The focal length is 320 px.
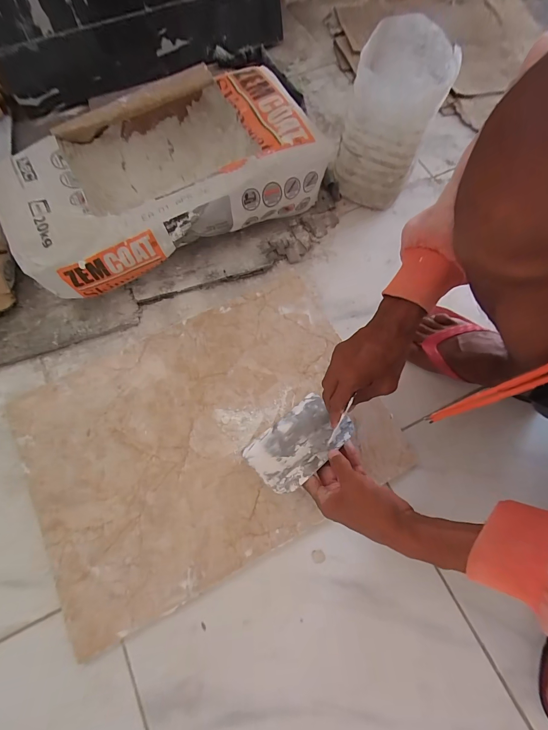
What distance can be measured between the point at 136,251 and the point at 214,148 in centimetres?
29.8

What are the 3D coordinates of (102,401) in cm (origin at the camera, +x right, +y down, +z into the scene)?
(-25.8, 5.8, 47.4)

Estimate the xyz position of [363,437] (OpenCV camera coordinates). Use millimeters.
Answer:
(131, 109, 459)

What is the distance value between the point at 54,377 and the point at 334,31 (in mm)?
1007

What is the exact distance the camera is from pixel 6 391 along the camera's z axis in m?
0.486

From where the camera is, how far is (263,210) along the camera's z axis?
510 millimetres

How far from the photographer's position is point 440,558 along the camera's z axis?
0.281 meters

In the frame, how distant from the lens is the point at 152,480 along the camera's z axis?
1.424ft

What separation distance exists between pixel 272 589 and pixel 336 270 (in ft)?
1.659

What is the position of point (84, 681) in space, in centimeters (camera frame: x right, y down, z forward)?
(-22.4, 37.8, 35.5)

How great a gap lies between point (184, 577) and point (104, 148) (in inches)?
27.27

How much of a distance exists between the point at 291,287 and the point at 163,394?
0.273 metres

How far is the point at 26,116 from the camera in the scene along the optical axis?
25.98 inches

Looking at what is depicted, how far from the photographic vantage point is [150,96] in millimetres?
527

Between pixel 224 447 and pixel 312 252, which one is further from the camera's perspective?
pixel 312 252

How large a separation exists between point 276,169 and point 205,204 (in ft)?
0.404

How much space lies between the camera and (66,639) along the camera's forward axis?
0.370 meters

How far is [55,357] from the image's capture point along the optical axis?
0.505 metres

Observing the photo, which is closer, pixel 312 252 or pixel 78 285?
pixel 78 285

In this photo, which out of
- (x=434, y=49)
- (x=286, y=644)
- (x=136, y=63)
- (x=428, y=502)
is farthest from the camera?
(x=136, y=63)

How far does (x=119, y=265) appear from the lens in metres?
0.460

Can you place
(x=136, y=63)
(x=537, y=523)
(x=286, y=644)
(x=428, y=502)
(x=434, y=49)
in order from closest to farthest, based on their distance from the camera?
(x=537, y=523) → (x=286, y=644) → (x=428, y=502) → (x=434, y=49) → (x=136, y=63)
